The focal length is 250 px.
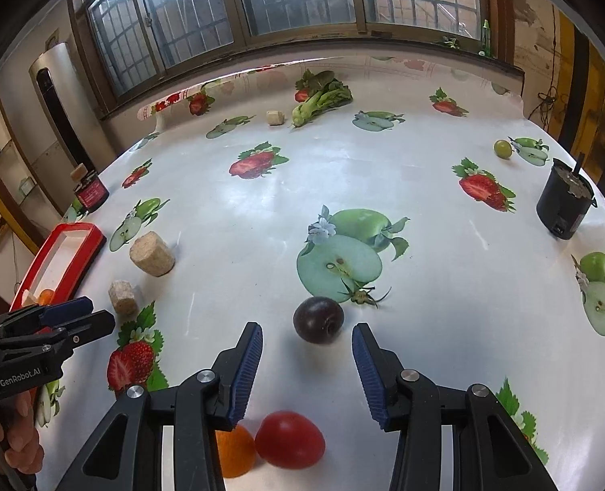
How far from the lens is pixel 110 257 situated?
234 millimetres

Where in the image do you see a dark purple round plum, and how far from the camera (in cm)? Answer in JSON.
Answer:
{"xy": [318, 319], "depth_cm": 13.0}

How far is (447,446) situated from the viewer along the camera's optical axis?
83 mm

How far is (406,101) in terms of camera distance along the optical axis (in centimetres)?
37.8

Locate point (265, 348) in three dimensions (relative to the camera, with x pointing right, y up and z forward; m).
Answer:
(-0.023, -0.063, 0.143)

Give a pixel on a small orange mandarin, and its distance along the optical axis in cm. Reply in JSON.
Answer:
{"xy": [235, 451], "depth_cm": 8.4}

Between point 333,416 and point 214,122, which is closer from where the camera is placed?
point 333,416

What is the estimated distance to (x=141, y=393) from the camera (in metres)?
0.06

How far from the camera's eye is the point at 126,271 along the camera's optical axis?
212 millimetres

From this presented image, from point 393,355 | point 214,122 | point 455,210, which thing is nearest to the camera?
point 393,355

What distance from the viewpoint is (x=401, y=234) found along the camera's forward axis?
18.5cm

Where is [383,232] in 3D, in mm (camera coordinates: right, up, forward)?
(64, 11, 188)

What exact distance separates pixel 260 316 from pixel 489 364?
155mm

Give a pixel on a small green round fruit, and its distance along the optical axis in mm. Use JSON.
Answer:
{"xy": [502, 148], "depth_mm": 234}

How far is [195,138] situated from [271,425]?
1.543 feet

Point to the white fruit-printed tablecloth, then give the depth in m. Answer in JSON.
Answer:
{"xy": [380, 181], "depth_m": 0.231}

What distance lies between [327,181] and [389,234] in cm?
8.9

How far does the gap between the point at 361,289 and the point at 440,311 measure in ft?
0.18

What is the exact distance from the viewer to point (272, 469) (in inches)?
3.66

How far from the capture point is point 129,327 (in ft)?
0.55

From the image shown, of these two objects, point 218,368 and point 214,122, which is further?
point 214,122

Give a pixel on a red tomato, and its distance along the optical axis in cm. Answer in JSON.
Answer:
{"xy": [290, 440], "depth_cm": 8.5}
